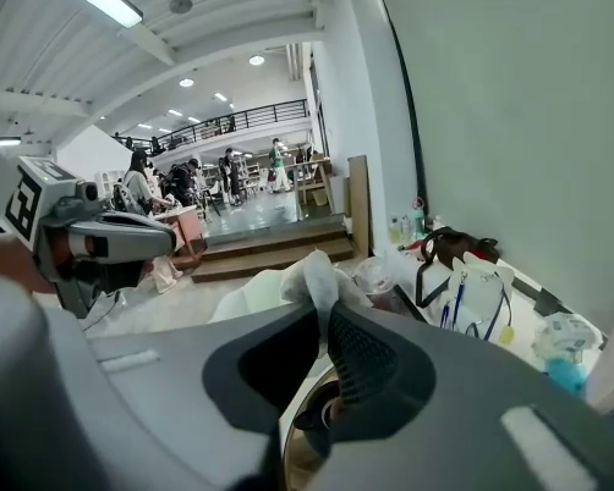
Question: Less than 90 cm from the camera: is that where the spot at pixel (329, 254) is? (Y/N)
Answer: N

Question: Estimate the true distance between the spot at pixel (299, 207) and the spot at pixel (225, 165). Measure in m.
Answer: 2.46 m

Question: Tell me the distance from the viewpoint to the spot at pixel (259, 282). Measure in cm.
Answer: 107 cm

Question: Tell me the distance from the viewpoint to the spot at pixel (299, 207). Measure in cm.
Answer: 264 cm

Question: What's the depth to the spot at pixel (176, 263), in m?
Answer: 2.31 m

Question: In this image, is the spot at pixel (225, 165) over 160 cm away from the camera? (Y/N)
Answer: Y

